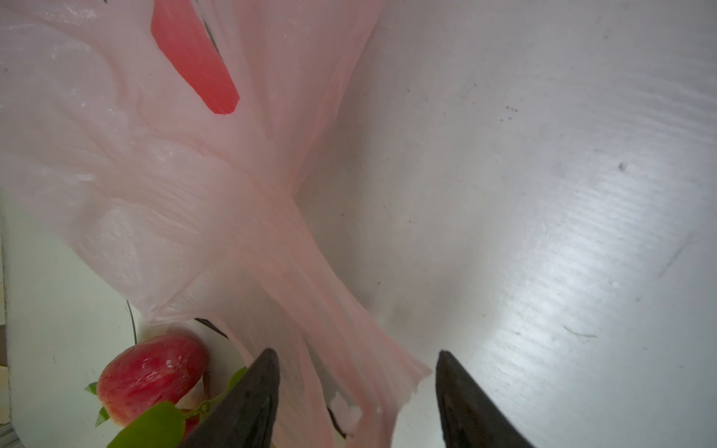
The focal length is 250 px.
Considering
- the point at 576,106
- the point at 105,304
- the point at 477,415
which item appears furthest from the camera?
the point at 105,304

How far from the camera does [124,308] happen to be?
255 millimetres

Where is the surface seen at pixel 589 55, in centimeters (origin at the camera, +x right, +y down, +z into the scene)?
(8.9, -6.1, 9.6)

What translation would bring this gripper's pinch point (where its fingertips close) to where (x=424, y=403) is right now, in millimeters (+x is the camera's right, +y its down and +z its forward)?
(38, 43, 46)

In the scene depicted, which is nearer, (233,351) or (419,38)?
(419,38)

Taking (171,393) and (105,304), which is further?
(105,304)

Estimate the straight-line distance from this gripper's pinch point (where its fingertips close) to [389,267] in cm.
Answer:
5.6

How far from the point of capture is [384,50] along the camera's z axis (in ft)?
0.408

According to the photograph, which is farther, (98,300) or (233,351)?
(98,300)

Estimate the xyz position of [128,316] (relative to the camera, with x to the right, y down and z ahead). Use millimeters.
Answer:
(-233, 88, 253)

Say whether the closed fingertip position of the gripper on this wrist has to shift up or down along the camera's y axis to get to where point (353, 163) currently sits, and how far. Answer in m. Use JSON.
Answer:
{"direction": "up", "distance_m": 0.082}

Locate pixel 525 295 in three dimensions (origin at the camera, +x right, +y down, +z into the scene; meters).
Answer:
(0.077, 0.031, 0.115)

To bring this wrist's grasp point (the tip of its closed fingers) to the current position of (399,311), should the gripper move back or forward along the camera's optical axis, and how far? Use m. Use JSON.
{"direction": "forward", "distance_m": 0.045}

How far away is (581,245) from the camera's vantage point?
0.342 feet

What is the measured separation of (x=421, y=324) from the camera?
13.5 cm

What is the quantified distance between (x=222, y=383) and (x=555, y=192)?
0.777ft

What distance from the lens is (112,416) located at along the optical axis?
0.171 metres

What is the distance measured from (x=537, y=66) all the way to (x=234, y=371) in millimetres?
242

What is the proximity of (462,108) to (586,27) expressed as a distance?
4.8 cm

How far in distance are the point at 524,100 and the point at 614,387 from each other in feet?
0.395

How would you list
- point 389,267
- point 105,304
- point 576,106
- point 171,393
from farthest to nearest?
point 105,304
point 171,393
point 389,267
point 576,106

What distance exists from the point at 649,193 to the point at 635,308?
0.141 feet

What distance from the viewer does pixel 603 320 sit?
0.105 metres

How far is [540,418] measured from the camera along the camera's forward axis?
11.9 centimetres

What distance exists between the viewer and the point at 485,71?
0.360ft

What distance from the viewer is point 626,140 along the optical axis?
95 mm

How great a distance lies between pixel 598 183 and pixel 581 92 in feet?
0.112
